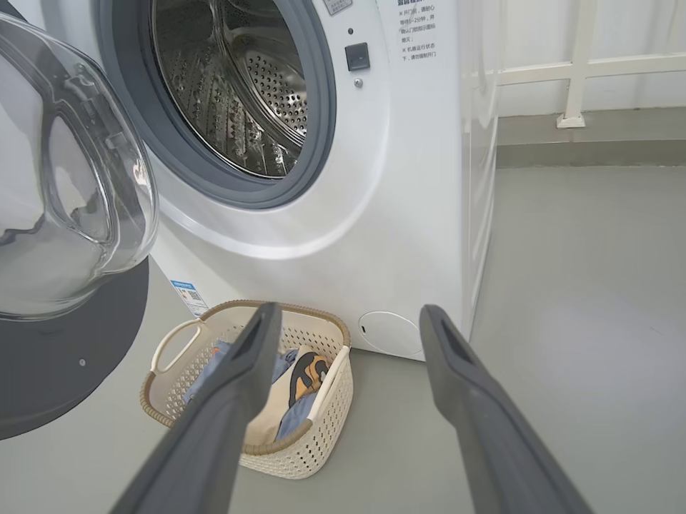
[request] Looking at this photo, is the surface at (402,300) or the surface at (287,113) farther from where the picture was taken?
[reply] surface at (287,113)
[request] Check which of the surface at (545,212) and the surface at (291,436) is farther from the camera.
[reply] surface at (545,212)
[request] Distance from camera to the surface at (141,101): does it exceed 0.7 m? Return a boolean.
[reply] False
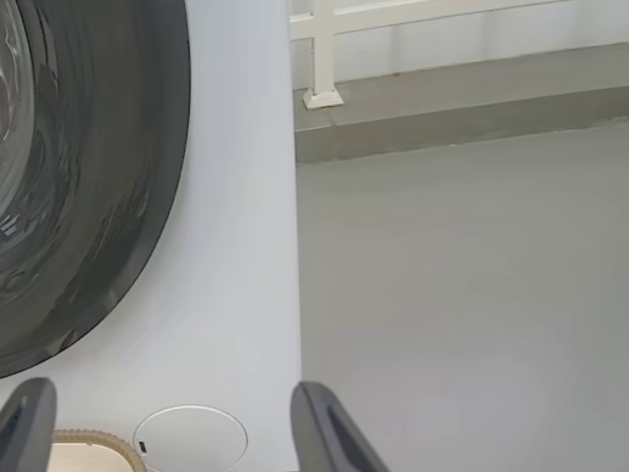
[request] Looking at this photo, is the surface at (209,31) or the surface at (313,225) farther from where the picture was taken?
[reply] surface at (313,225)
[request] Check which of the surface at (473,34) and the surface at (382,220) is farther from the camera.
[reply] surface at (473,34)
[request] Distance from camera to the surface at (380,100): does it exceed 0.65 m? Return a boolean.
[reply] True
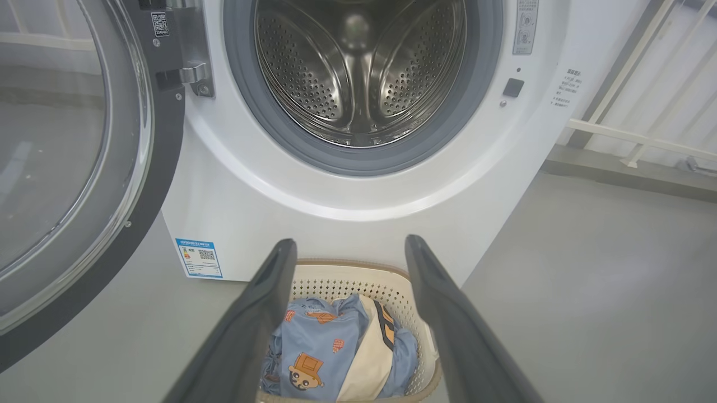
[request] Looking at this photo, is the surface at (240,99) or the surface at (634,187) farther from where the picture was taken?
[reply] surface at (634,187)
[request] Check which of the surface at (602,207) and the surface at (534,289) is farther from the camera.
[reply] surface at (602,207)
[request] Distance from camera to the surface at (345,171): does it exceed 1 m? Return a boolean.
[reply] False
